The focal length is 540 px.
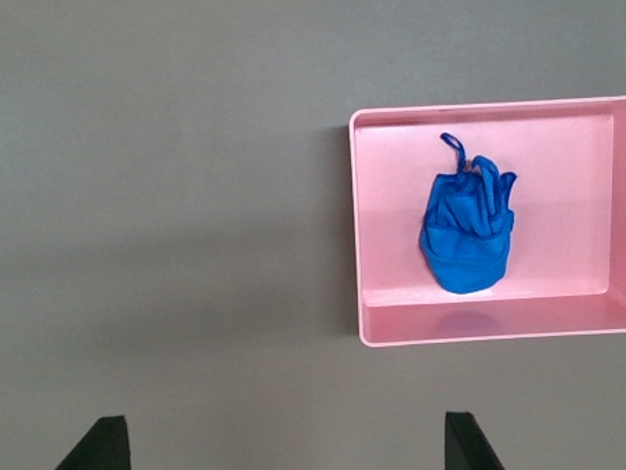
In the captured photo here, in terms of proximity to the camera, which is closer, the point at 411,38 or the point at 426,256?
the point at 411,38

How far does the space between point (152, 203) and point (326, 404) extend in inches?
12.89

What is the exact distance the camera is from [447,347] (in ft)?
2.163

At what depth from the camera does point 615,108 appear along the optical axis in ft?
1.939

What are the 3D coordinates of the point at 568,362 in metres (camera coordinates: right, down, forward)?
(0.319, 0.159, 0.659)

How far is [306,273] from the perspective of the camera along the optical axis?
25.43 inches

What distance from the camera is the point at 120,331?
664 mm

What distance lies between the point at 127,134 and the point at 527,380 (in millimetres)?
570

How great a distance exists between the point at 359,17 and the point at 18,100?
0.402 meters

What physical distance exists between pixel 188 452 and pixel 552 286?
1.649ft

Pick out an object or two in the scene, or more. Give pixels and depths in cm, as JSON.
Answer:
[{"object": "pink bin", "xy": [513, 105], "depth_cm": 52.5}]

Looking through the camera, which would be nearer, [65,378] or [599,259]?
[599,259]

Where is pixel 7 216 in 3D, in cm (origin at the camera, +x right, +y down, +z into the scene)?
(-36.5, -2.2, 64.1)

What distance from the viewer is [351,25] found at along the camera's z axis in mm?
594

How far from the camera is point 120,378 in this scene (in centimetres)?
67.5

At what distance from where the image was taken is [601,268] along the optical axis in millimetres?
636

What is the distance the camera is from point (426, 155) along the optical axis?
617mm
